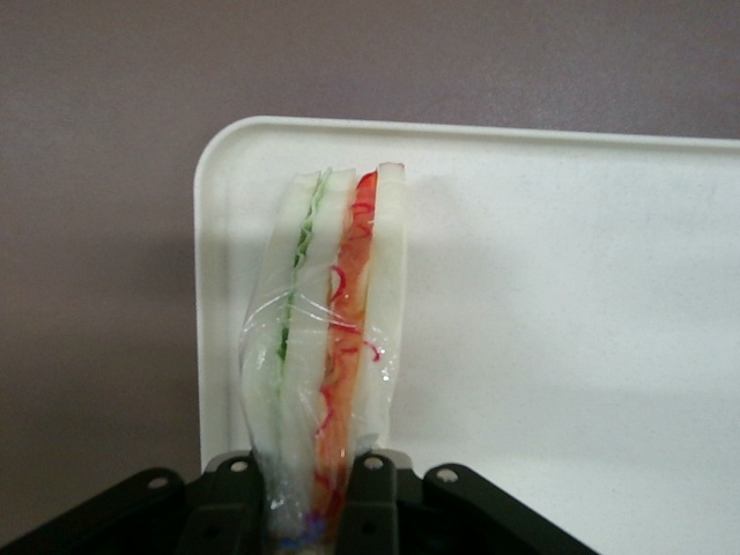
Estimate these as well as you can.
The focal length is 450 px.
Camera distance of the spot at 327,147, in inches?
8.5 in

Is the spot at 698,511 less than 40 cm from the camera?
Yep

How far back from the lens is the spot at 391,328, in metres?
0.142 m

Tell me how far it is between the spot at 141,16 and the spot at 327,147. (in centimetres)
10.9 cm

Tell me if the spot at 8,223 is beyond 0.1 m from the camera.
Yep

